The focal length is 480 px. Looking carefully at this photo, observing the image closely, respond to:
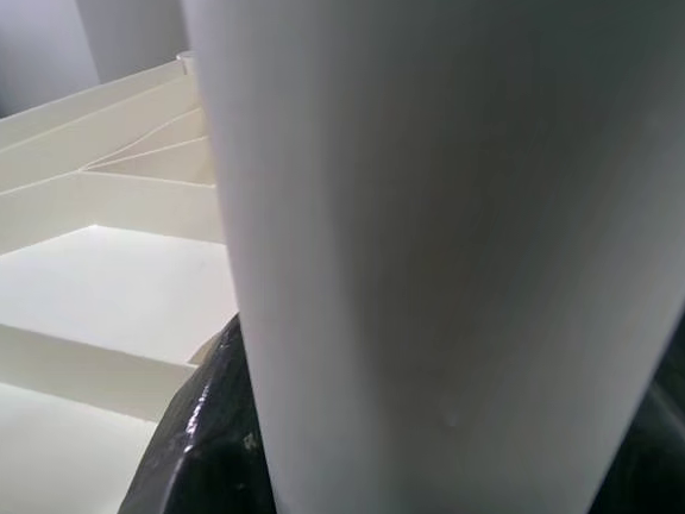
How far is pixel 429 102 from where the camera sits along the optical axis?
0.137 ft

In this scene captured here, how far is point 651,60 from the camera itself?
41mm

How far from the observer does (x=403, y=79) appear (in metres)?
0.041

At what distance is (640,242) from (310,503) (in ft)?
0.157

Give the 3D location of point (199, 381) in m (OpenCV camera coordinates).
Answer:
(-0.019, 0.016, 0.064)

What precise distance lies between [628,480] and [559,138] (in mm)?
43

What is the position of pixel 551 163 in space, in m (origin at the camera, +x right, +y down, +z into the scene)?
(0.019, -0.009, 0.043)

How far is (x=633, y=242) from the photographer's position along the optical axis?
0.161 ft

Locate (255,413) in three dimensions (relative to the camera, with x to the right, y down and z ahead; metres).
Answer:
(-0.011, 0.020, 0.061)

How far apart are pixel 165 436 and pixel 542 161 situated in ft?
0.172

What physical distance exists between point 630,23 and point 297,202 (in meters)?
0.034

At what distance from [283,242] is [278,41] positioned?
2.0 centimetres

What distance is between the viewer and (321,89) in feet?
0.146

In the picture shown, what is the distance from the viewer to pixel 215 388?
0.062 m

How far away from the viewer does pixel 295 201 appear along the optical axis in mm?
50

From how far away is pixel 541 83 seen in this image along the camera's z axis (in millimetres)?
40

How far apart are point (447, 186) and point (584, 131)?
0.013 metres

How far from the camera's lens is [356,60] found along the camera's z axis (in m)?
0.042
